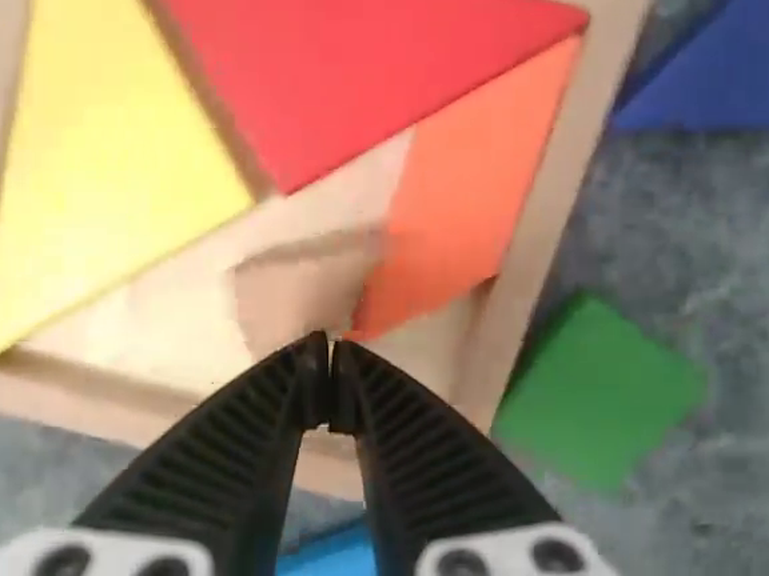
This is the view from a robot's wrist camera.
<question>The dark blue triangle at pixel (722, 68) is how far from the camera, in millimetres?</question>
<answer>That's 120 millimetres.</answer>
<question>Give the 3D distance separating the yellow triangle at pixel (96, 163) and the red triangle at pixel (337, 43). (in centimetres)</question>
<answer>Approximately 5.5 centimetres.</answer>
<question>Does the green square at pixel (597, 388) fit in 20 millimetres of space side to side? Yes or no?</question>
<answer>no</answer>
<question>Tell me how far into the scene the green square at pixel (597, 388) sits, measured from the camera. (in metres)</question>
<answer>Estimated at 0.135 metres.</answer>
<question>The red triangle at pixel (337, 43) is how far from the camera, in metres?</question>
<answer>0.121 metres or so.</answer>
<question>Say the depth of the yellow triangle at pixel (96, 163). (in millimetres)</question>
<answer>It's about 125 millimetres away.</answer>
